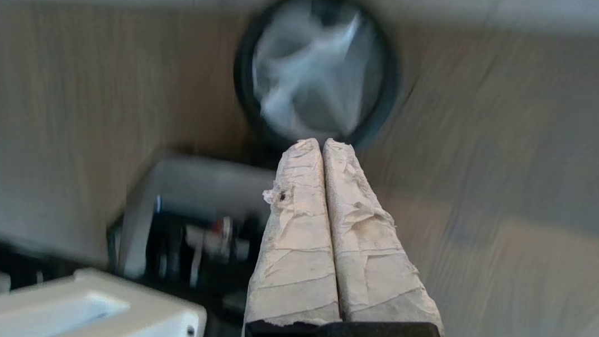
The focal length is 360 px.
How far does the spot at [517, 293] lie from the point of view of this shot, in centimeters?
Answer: 75.8
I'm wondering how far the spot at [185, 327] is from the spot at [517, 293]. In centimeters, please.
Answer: 68.2
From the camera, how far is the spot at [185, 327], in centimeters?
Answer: 42.1
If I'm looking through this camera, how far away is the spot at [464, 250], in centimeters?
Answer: 77.4
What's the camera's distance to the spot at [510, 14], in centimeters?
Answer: 64.7
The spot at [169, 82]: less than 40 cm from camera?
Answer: no
